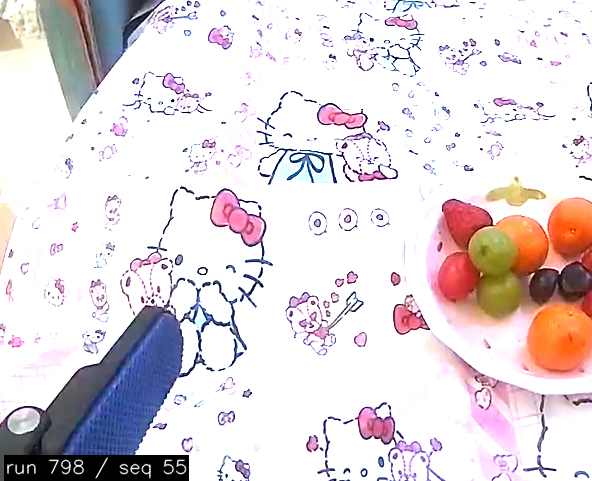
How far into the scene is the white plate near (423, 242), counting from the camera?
34.2 cm.
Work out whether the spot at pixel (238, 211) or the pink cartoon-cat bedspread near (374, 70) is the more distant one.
The pink cartoon-cat bedspread near (374, 70).
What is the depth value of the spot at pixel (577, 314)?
27.4 cm.
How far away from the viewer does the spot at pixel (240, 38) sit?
49.7 cm.
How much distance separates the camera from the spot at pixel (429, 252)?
34.2 cm.
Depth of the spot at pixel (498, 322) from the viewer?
31.4 cm.
